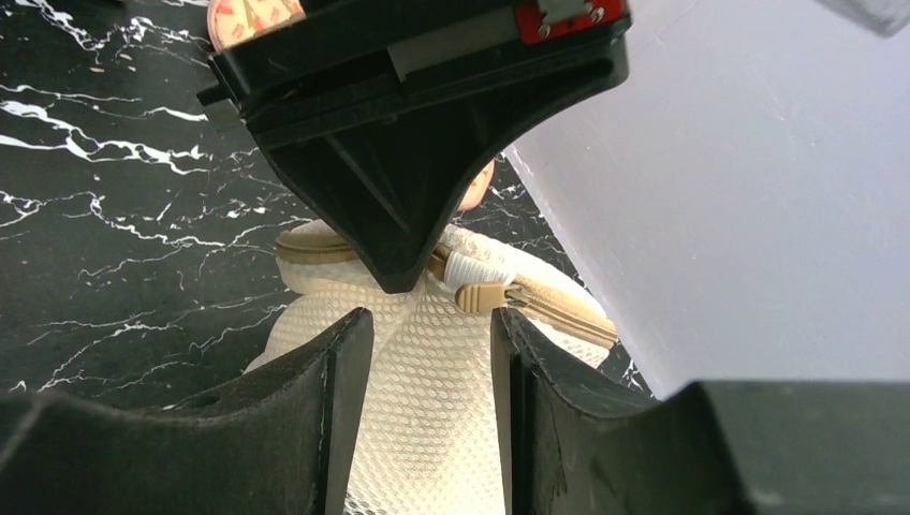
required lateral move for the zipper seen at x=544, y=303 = Right
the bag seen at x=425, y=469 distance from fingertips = 70 mm
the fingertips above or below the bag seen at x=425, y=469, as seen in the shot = Above
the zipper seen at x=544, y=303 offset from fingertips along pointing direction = 11 mm
